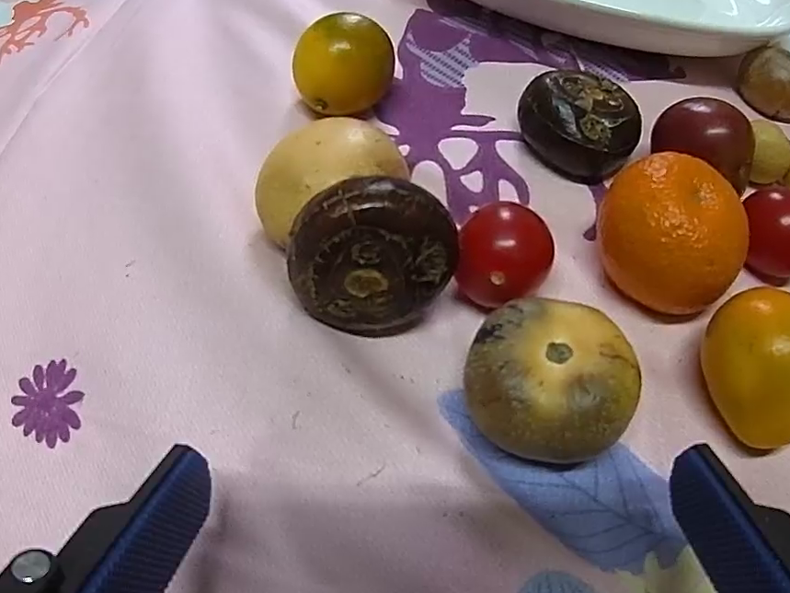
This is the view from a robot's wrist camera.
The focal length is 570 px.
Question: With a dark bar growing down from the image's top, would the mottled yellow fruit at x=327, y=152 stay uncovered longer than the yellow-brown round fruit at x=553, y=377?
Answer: no

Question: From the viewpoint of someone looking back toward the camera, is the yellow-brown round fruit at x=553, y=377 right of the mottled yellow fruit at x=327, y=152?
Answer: no

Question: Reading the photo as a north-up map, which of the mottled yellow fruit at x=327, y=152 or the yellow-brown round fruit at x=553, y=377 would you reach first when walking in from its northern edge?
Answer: the mottled yellow fruit

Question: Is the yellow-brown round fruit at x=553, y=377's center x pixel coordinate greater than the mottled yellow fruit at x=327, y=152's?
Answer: yes

